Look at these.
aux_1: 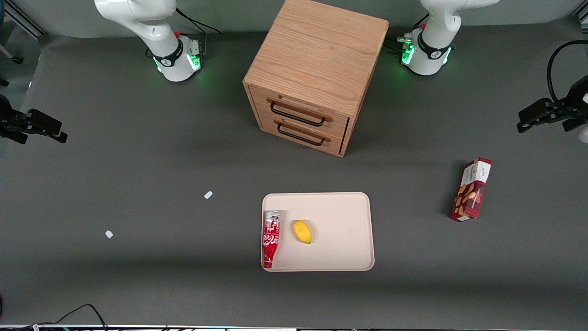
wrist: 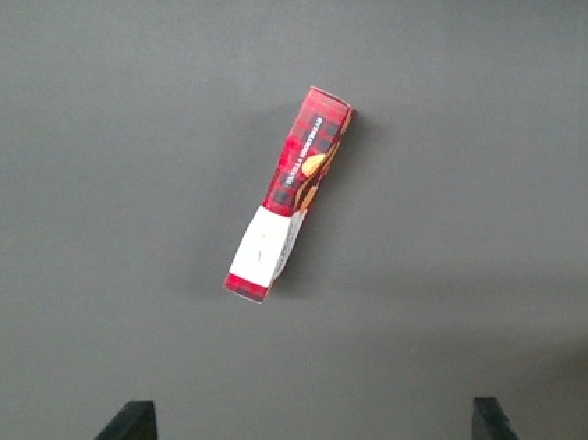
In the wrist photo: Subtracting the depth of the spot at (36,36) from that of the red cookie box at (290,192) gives -11.0 cm.
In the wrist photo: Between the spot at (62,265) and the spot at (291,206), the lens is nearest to the spot at (291,206).
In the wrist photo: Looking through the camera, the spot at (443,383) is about 62.0 cm away.
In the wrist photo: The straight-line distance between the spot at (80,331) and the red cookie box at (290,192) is 33.3 cm.
